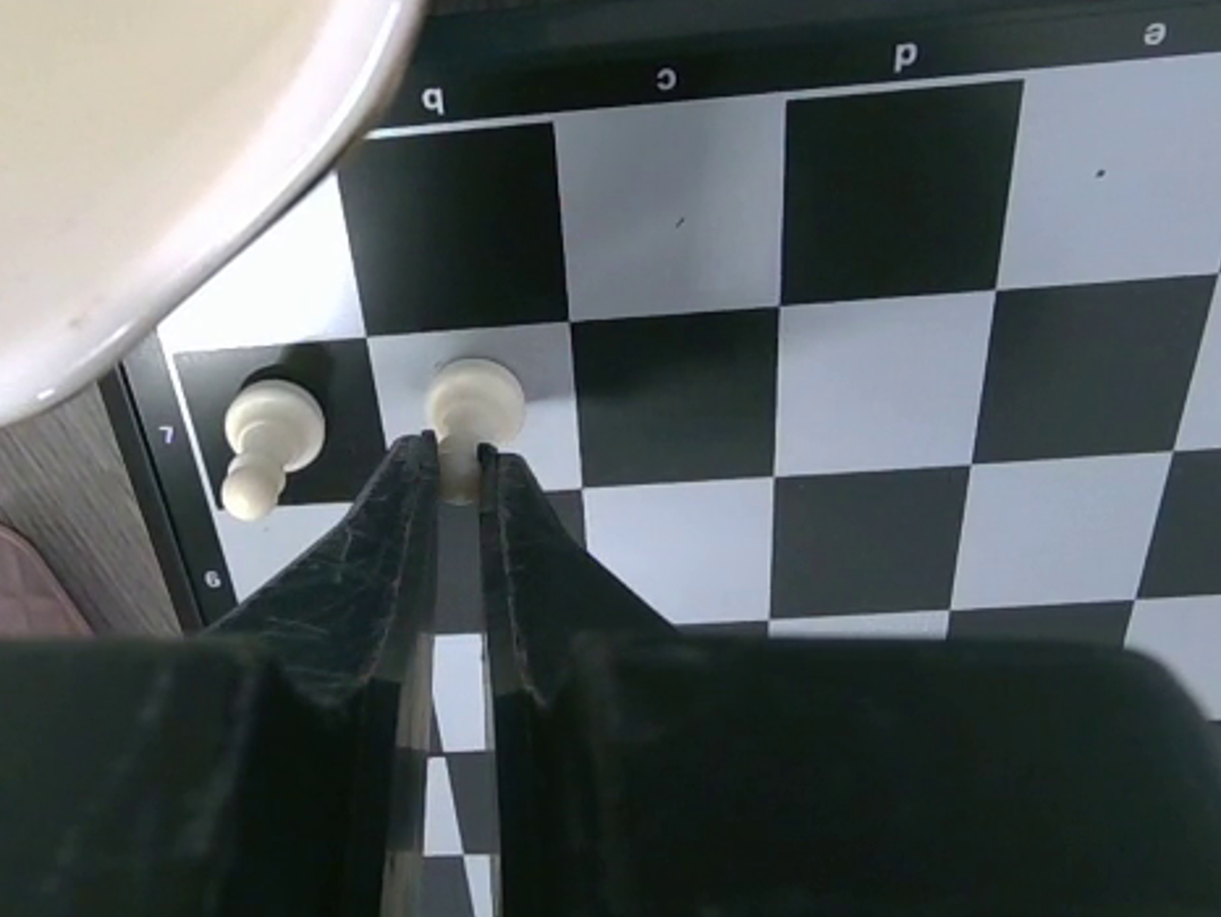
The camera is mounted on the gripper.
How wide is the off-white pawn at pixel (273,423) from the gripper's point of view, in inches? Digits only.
0.5
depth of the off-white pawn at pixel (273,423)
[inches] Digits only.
6.3
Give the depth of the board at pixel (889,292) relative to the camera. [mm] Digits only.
152
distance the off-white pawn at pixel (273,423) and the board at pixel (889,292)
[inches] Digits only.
3.8
